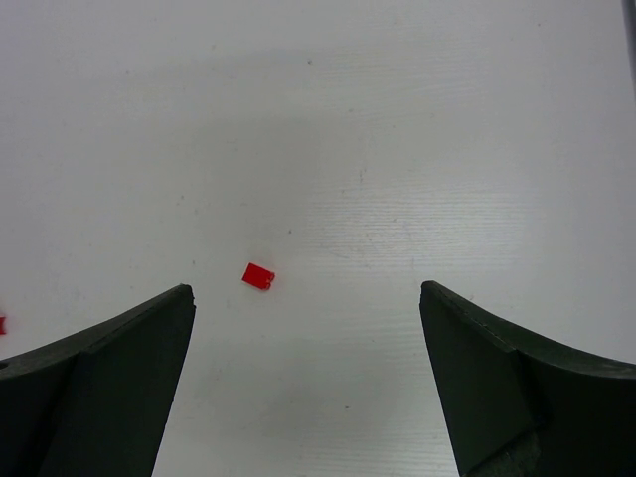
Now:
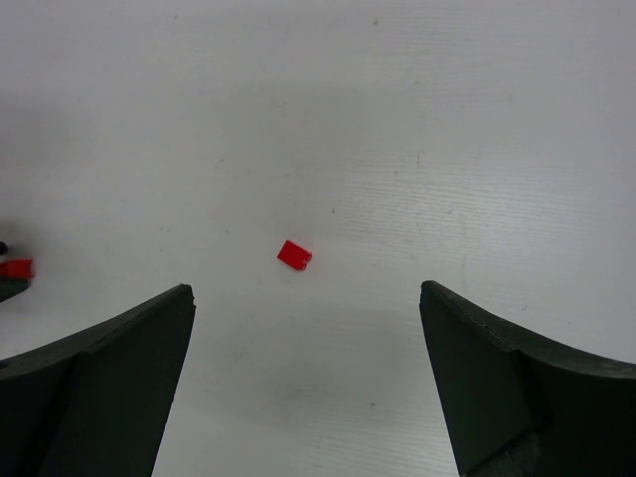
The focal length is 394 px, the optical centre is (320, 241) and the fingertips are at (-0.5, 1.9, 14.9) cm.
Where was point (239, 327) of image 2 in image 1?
[214, 351]
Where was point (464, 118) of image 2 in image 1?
[396, 137]
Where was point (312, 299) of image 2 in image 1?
[280, 315]
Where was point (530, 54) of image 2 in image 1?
[445, 77]
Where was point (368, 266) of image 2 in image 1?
[327, 279]
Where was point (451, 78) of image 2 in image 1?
[381, 103]
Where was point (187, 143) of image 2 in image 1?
[148, 184]
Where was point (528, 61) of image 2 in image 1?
[444, 83]
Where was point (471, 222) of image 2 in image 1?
[414, 227]
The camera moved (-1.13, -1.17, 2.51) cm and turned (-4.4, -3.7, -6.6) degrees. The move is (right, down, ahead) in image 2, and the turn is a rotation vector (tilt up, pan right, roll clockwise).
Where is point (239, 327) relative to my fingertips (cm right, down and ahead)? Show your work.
Same point in image 1: (214, 351)
Lens distortion: small
With the camera's turn undone = (214, 351) rotated by (4.4, 3.7, 6.6) degrees = (233, 307)
Disparity in y = 307 - 327 = -20 px
Pixels from centre = 307 - 241 = 66 px
Depth = (focal length * move down - pixels from centre * move ahead) / disparity = (394 * (-1.17) - 66 * 2.51) / (-20) = (-460.98 - 165.66) / (-20) = -626.64 / (-20) = 31.3 cm
Right of the camera = (x - centre x) * depth / focal length = (239 - 320) * 31.3 / 394 = -6.4 cm
Down from the camera = (y - centre y) * depth / focal length = (327 - 241) * 31.3 / 394 = 6.8 cm
Offset = (right, down, depth) - fingertips = (-6.4, 6.8, 31.3) - (-0.5, 1.9, 14.9) = (-5.9, 4.9, 16.4) cm
Between the fingers? no
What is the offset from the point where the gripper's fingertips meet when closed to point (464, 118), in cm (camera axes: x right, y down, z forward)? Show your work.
Same point in image 1: (396, 137)
Lens distortion: small
With the camera's turn undone = (396, 137) rotated by (4.4, 3.7, 6.6) degrees = (439, 113)
Disparity in x = 439 - 464 = -25 px
Pixels from centre = 439 - 320 = 119 px
Depth = (focal length * move right - pixels from centre * move ahead) / disparity = (394 * (-1.13) - 119 * 2.51) / (-25) = (-445.22 - 298.69) / (-25) = -743.91 / (-25) = 29.8 cm
Right of the camera = (x - centre x) * depth / focal length = (464 - 320) * 29.8 / 394 = 10.9 cm
Down from the camera = (y - centre y) * depth / focal length = (118 - 241) * 29.8 / 394 = -9.3 cm
Offset = (right, down, depth) - fingertips = (10.9, -9.3, 29.8) - (-0.5, 1.9, 14.9) = (11.4, -11.2, 14.9) cm
Between the fingers? no
